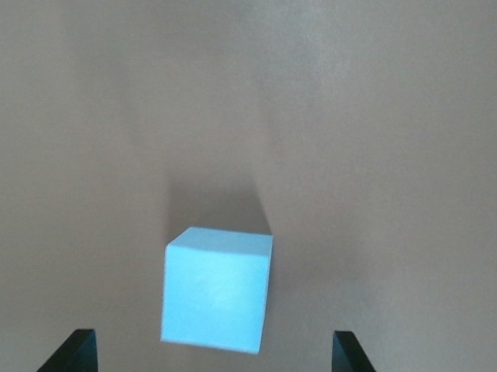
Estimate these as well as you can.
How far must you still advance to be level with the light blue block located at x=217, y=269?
6.9 cm.
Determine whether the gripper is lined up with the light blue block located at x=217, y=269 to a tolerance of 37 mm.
Yep.
